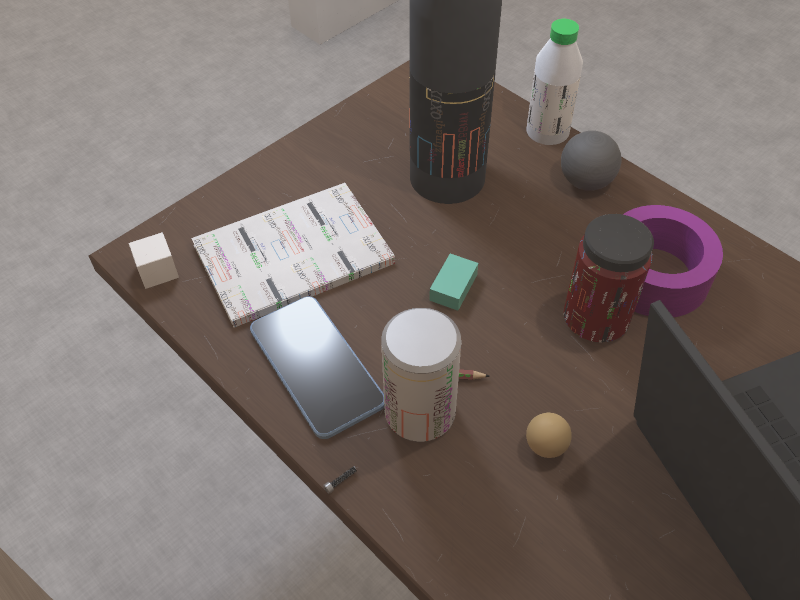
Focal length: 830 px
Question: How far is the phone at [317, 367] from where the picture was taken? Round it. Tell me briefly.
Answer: Roughly 32 inches.

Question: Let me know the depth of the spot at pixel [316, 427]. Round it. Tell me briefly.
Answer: Estimated at 30 inches.

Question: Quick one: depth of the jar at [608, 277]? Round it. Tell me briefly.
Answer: Approximately 29 inches.

